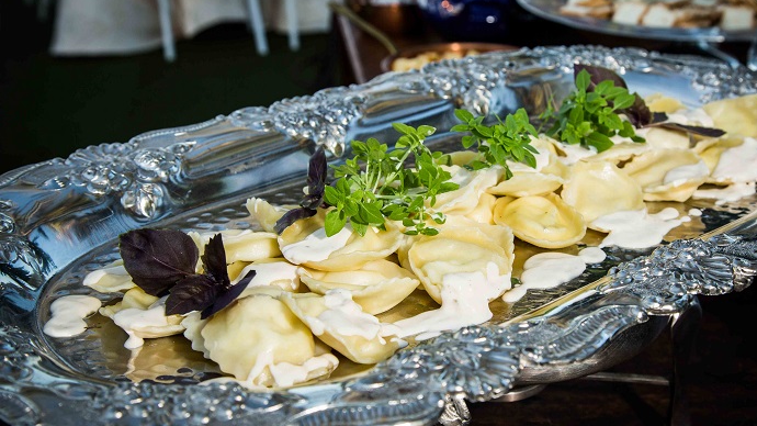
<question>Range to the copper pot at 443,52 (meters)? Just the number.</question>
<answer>1.225</answer>
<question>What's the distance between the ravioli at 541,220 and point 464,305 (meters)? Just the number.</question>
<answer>0.119</answer>
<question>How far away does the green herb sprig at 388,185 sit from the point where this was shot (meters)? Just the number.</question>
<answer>0.823</answer>
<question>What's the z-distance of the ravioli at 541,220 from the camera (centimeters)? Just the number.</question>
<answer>85.7</answer>
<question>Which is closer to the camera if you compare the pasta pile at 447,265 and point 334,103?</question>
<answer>pasta pile at 447,265</answer>
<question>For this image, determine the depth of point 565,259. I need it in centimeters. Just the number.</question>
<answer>83.4</answer>
